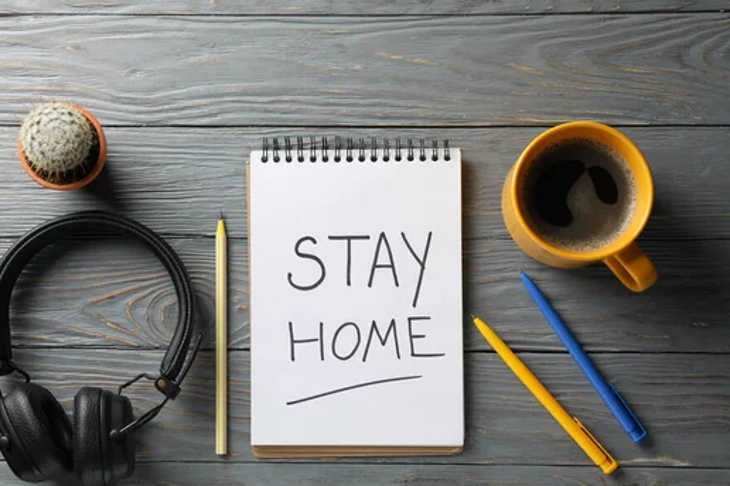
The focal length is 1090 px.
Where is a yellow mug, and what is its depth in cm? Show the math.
Position in the image: (614, 250)
Endpoints: (531, 143), (651, 284)
Apparent span = sqrt((651 - 531)**2 + (284 - 143)**2) = 185 px
Physical span ~ 12.2 cm
Depth = focal length * physical span / apparent span = 1090 * 12.2 / 185 = 71.9 cm
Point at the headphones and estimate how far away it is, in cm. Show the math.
Position in the image: (94, 410)
Endpoints: (54, 475), (105, 212)
Apparent span = sqrt((105 - 54)**2 + (475 - 212)**2) = 268 px
Physical span ~ 17.6 cm
Depth = focal length * physical span / apparent span = 1090 * 17.6 / 268 = 71.6 cm
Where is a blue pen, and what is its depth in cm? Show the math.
Position in the image: (587, 365)
Endpoints: (521, 271), (641, 440)
Apparent span = sqrt((641 - 521)**2 + (440 - 271)**2) = 207 px
Physical span ~ 14.4 cm
Depth = focal length * physical span / apparent span = 1090 * 14.4 / 207 = 75.8 cm
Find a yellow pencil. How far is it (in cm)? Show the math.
Position in the image: (221, 341)
Endpoints: (221, 214), (221, 454)
Apparent span = 454 - 214 = 240 px
Physical span ~ 16.9 cm
Depth = focal length * physical span / apparent span = 1090 * 16.9 / 240 = 76.8 cm
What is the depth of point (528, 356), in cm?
77.1
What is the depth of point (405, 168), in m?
0.767
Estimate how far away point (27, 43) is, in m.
0.776
